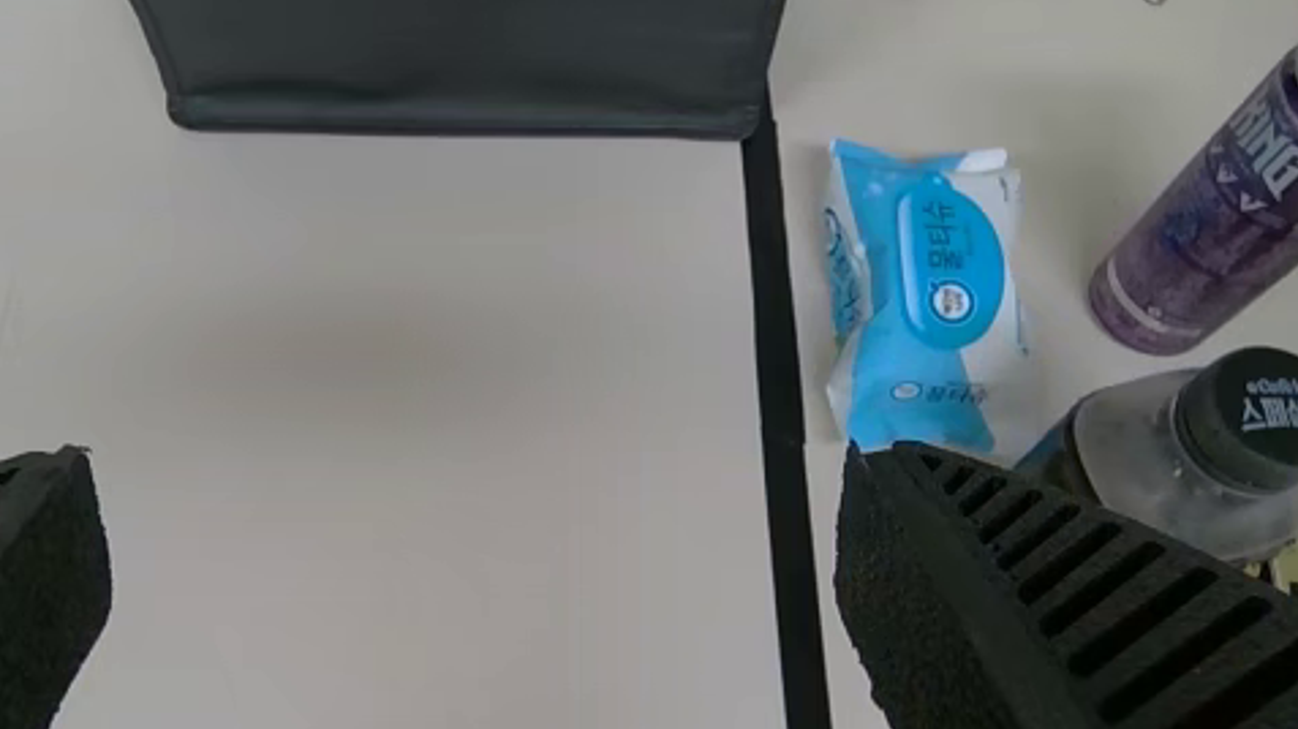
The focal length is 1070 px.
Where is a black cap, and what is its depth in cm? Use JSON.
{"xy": [1261, 420], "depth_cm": 29.3}
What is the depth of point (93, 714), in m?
0.42
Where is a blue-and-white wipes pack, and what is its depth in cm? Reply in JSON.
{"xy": [923, 295], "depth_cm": 43.6}
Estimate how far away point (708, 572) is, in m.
0.45
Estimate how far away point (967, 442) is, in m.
0.45
